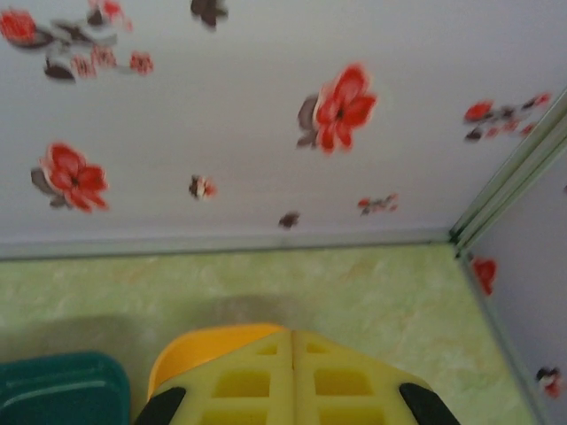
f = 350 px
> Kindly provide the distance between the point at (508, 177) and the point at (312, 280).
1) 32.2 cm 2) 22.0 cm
1
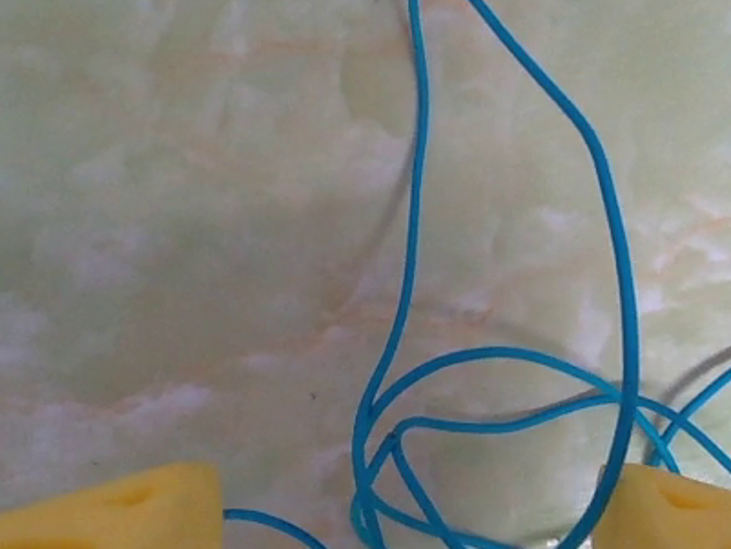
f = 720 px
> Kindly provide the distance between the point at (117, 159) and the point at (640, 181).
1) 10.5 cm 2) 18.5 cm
1
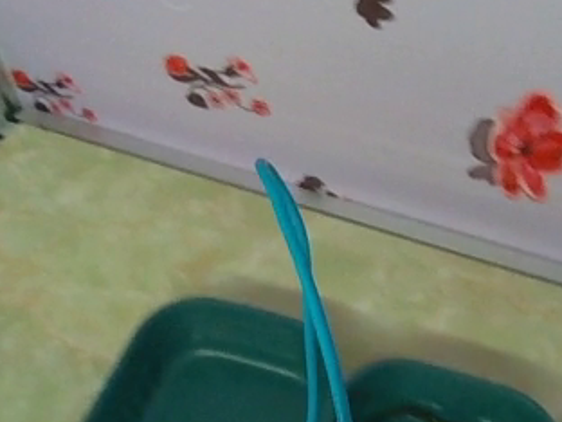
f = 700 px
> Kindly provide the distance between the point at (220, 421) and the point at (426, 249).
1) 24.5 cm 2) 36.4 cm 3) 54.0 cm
1
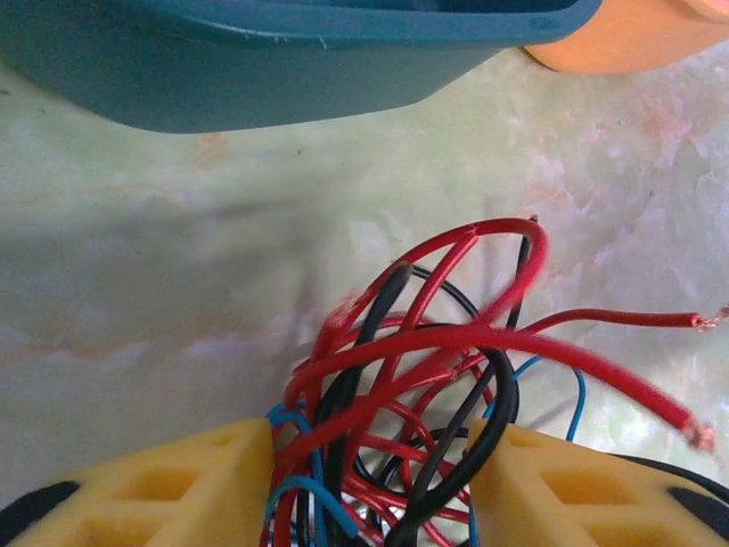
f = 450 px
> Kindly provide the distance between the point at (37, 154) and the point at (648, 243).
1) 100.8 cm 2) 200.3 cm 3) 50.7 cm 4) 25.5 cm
4
